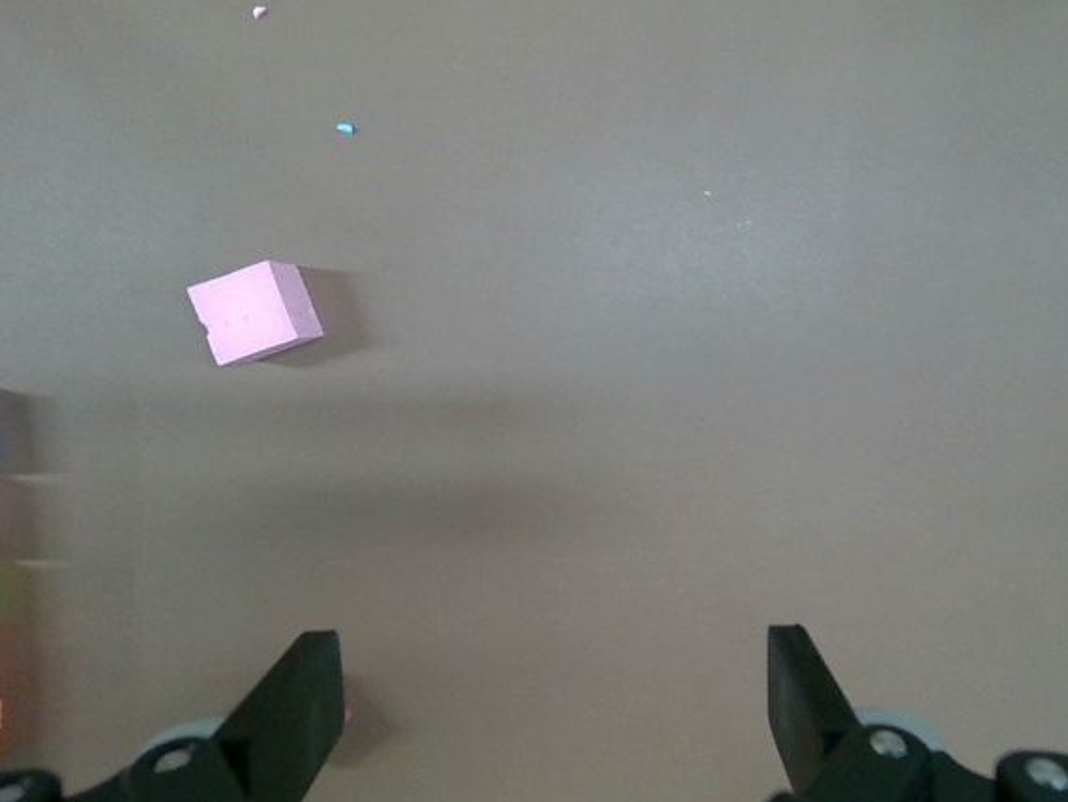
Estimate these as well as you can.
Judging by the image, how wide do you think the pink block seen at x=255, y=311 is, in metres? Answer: About 0.072 m across.
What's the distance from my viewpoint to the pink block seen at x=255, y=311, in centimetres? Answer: The depth is 51.6 cm.
